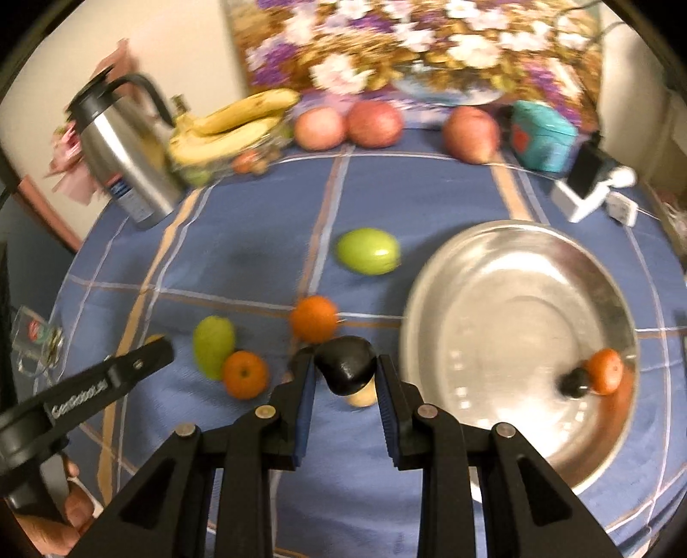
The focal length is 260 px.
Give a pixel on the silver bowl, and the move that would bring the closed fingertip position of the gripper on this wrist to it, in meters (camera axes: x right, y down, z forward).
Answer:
(520, 274), offset (0.159, -0.055, 0.069)

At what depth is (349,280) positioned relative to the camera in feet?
0.736

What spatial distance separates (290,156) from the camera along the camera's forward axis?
33.5 centimetres

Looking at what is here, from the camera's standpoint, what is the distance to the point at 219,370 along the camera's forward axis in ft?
0.608

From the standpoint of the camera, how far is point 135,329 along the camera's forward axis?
0.791 feet

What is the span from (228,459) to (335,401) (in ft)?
0.439

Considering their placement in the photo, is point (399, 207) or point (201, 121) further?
point (201, 121)

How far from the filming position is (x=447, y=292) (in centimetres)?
19.3

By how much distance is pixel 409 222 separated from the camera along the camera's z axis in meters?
0.242

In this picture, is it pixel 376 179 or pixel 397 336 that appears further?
pixel 376 179

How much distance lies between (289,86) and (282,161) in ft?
0.438

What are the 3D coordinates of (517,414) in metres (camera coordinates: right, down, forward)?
(0.132, 0.090, 0.150)

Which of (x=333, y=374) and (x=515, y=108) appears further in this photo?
(x=515, y=108)

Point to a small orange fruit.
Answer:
(605, 371)

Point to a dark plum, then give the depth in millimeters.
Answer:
(346, 370), 111 millimeters

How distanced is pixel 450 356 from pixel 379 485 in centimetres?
10.7

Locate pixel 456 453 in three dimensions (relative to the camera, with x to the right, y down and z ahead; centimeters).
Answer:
(3.0, 4.1, 5.5)

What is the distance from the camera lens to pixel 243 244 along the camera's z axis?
0.266 metres

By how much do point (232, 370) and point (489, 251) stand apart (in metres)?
0.228

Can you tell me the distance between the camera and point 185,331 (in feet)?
0.748
